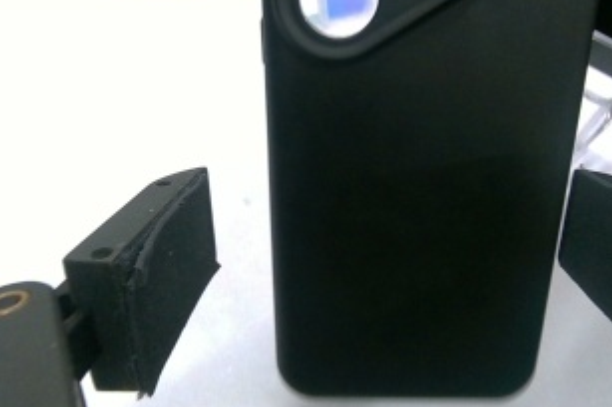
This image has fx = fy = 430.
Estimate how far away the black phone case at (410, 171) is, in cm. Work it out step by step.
True span ≈ 6.9 cm
Endpoints: (270, 171), (567, 171)
Span in pixels = 567 - 270 = 297 px
Distance from the camera = focal length × true span / span in pixels = 430 × 6.9 / 297 = 10.0 cm
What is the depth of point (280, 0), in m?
0.09
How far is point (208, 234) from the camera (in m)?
0.09
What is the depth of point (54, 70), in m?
0.27
